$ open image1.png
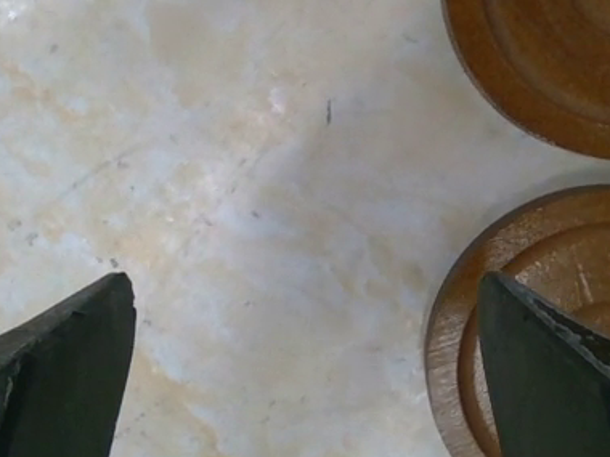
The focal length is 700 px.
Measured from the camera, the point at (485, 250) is 207 millimeters away.
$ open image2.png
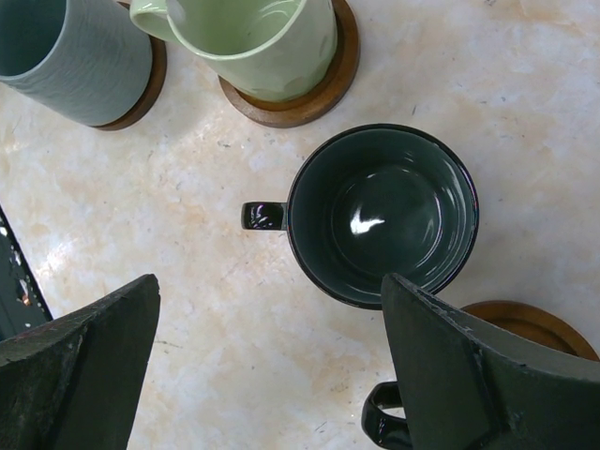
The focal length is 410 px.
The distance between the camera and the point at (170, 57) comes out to 336 millimeters.
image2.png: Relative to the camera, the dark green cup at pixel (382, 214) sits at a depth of 277 millimeters.
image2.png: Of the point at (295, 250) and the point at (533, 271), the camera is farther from the point at (533, 271).
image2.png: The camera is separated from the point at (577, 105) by 262 millimeters.
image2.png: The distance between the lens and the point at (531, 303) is 266 millimeters.
